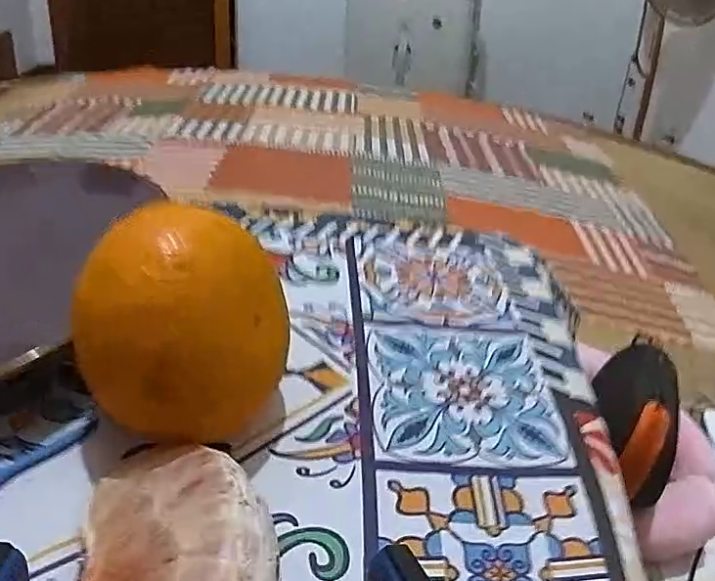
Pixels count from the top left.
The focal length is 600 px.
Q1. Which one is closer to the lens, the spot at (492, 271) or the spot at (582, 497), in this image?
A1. The spot at (582, 497).

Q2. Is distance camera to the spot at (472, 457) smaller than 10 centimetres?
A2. No.

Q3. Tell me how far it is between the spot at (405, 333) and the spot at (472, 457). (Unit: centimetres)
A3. ~5.9 centimetres.

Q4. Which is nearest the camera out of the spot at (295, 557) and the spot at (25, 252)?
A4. The spot at (295, 557).

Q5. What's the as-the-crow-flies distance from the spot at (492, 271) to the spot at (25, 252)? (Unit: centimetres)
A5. ~19.8 centimetres.

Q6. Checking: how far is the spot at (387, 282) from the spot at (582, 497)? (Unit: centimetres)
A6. ~11.7 centimetres.

